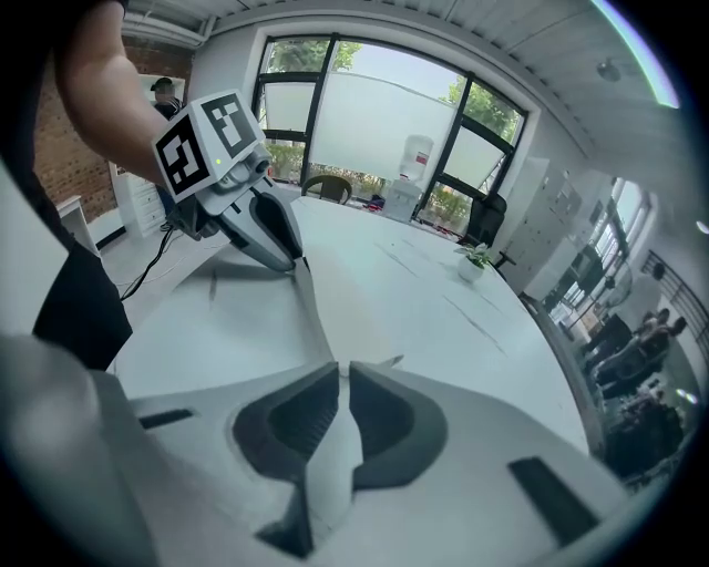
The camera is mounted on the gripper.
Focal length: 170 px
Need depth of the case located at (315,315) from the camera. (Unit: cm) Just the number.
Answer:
17.4
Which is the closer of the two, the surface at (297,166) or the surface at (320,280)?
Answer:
surface at (320,280)
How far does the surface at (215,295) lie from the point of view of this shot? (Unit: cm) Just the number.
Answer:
16.7
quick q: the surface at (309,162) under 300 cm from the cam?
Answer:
Yes.
